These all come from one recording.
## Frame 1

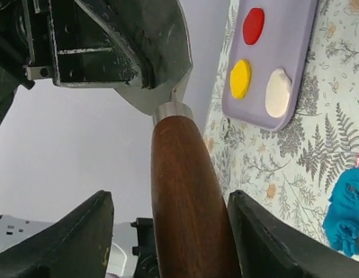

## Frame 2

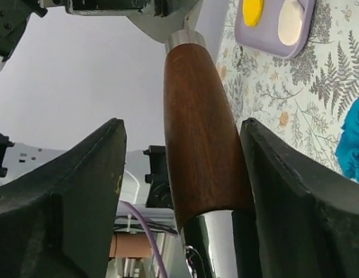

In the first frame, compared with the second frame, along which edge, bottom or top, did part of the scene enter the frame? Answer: top
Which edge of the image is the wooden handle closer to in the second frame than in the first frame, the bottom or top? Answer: top
